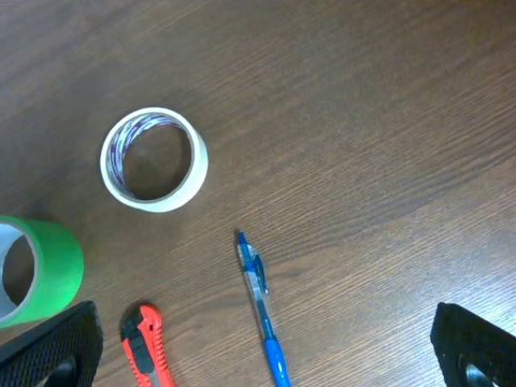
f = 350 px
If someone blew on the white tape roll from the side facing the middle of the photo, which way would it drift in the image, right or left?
left
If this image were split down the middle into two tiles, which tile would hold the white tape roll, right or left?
left
